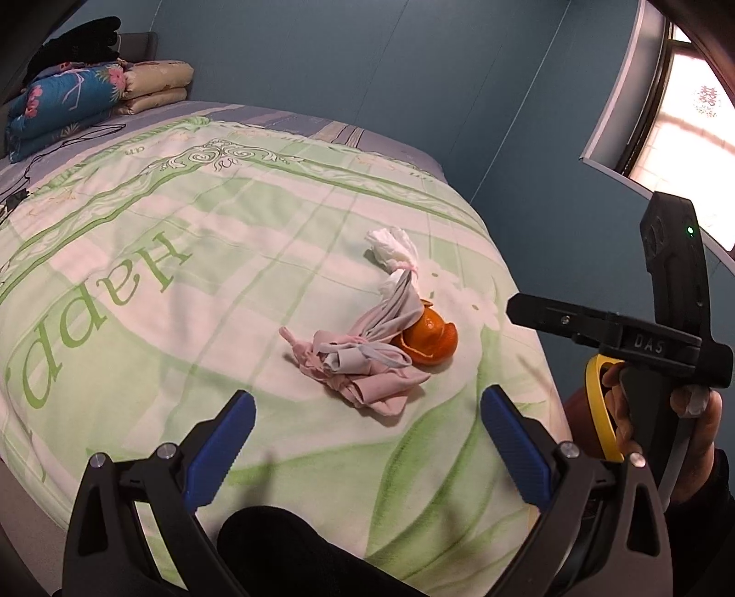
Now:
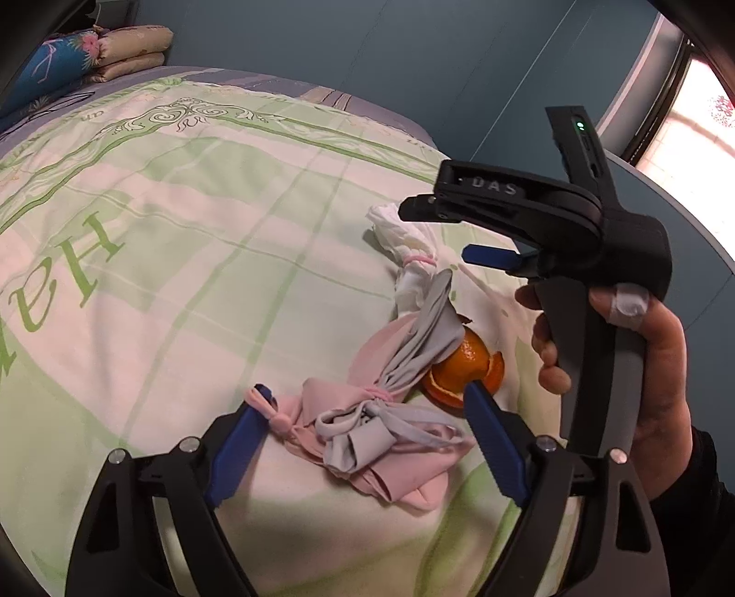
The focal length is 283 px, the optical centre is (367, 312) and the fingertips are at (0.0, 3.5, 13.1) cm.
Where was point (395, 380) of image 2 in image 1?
[373, 334]
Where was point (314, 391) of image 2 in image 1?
[321, 336]
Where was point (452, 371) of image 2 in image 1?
[417, 335]
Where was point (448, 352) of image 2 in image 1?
[413, 321]
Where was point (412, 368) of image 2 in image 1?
[384, 327]
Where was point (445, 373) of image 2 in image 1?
[413, 337]
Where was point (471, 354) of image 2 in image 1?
[431, 325]
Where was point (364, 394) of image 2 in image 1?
[351, 339]
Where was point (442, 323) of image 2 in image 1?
[408, 303]
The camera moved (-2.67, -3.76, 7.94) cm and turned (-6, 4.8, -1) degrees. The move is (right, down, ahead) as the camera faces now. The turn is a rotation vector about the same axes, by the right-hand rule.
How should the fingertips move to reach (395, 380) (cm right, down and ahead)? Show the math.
Same point in image 1: (373, 334)
Lens distortion: small
With the camera's turn undone = (373, 334) rotated by (6, -4.8, 1) degrees = (349, 304)
Shift in y = 304 - 380 = -76 px
Pixels from centre = 304 - 312 = -8 px
Depth = (focal length * move down - pixels from centre * move ahead) / shift = (283 * (-3.76) - (-8) * 7.94) / (-76) = (-1064.08 - (-63.52)) / (-76) = -1000.56 / (-76) = 13.2 cm
Right of the camera = (x - centre x) * depth / focal length = (395 - 367) * 13.2 / 283 = 1.3 cm
Down from the camera = (y - centre y) * depth / focal length = (380 - 312) * 13.2 / 283 = 3.2 cm
From the fingertips = (right, down, depth) - fingertips = (1.3, 3.2, 13.2) - (0.0, 3.5, 13.1) = (1.3, -0.3, 0.1) cm
Between the fingers? yes
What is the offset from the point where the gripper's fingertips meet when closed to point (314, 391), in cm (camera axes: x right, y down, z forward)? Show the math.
Same point in image 1: (321, 336)
Lens distortion: small
With the camera's turn undone = (321, 336) rotated by (6, -4.8, 1) degrees = (296, 305)
Shift in y = 305 - 391 = -86 px
Pixels from centre = 305 - 312 = -7 px
Depth = (focal length * move down - pixels from centre * move ahead) / shift = (283 * (-3.76) - (-7) * 7.94) / (-86) = (-1064.08 - (-55.58)) / (-86) = -1008.5 / (-86) = 11.7 cm
Right of the camera = (x - centre x) * depth / focal length = (314 - 367) * 11.7 / 283 = -2.2 cm
Down from the camera = (y - centre y) * depth / focal length = (391 - 312) * 11.7 / 283 = 3.3 cm
From the fingertips = (right, down, depth) - fingertips = (-2.2, 3.3, 11.7) - (0.0, 3.5, 13.1) = (-2.2, -0.2, -1.4) cm
Between the fingers? maybe
